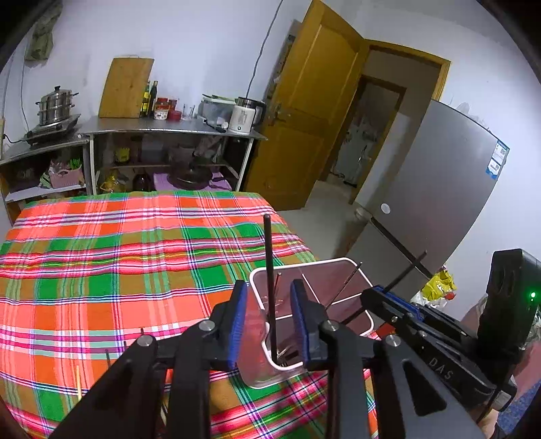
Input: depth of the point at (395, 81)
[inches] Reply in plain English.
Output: 73.3 in from the camera.
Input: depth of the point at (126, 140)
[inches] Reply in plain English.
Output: 41.3 in from the camera.
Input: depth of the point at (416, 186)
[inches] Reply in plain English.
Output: 31.7 in from the camera.
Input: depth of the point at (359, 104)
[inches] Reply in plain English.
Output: 105.5 in from the camera.
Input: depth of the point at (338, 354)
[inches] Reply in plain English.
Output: 2.4 in from the camera.
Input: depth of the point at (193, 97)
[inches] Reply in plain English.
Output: 47.3 in from the camera.
